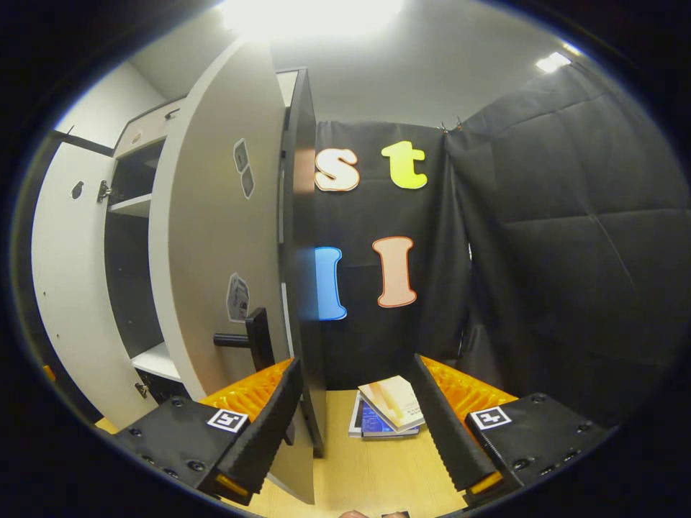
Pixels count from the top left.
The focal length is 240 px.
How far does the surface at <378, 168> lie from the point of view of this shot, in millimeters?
868 millimeters
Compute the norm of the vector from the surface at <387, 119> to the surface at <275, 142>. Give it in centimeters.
92.0 centimeters
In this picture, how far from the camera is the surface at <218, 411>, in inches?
2.5 inches
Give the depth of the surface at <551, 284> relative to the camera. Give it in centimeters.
41.9 centimeters
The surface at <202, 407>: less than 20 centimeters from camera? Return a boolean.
true
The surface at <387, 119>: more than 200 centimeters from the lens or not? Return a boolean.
false
